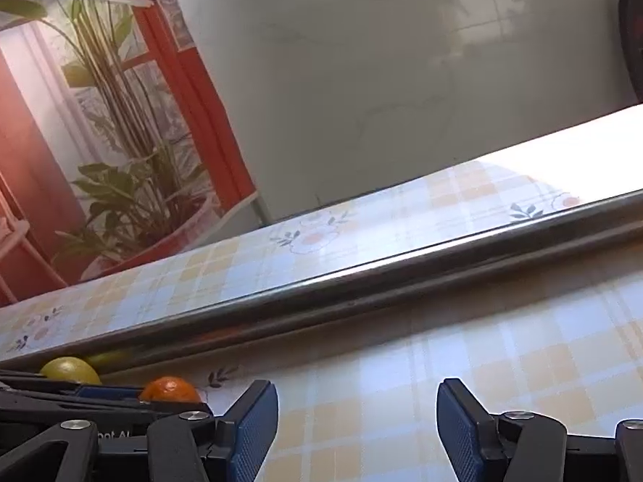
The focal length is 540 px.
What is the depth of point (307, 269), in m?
0.382
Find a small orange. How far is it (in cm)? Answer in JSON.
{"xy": [170, 386], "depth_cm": 27.0}
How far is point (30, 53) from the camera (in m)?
0.828
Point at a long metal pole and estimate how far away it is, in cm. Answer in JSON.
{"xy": [504, 249], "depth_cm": 29.1}
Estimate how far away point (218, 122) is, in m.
1.147
